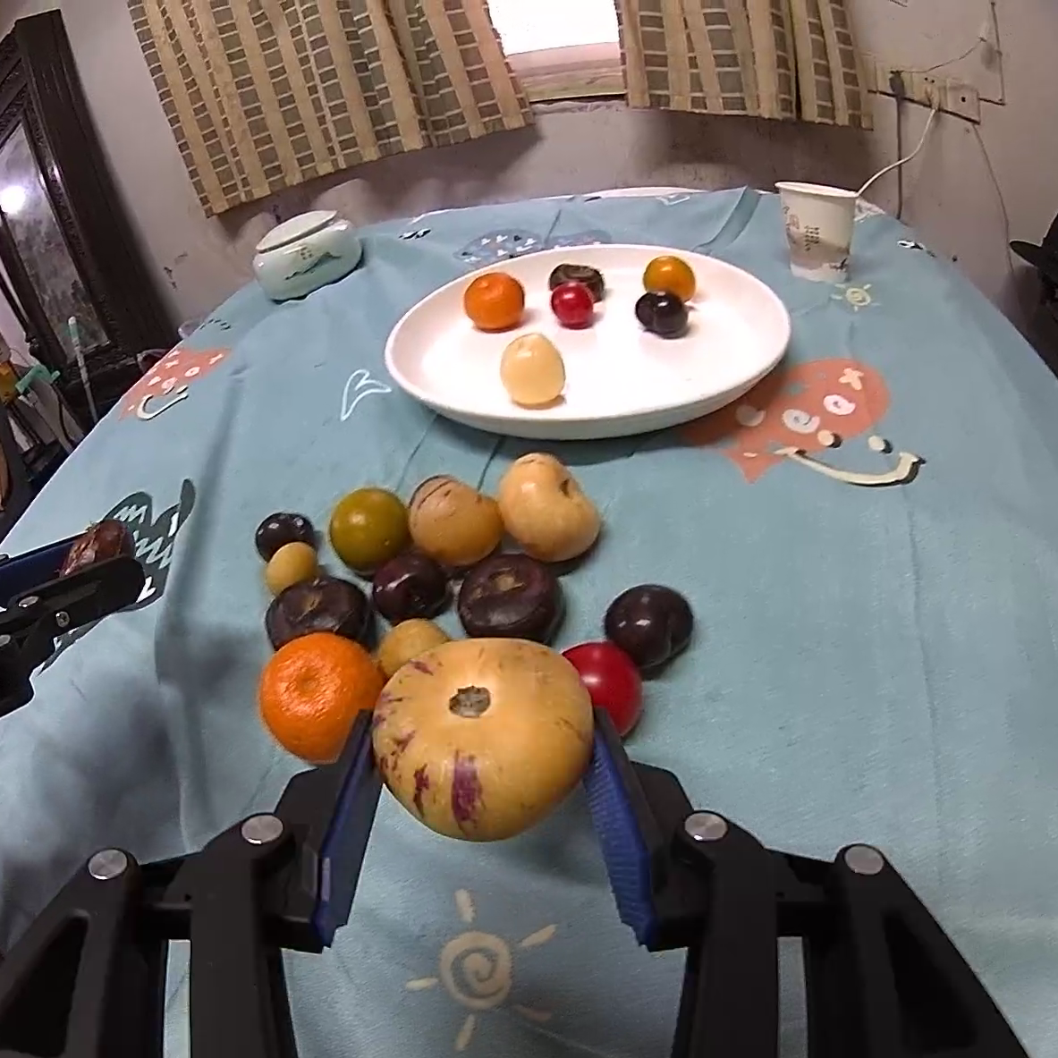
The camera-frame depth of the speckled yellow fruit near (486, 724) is 0.097 m.
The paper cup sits 0.302 m from the camera.
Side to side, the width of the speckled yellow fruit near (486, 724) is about 0.043 m.
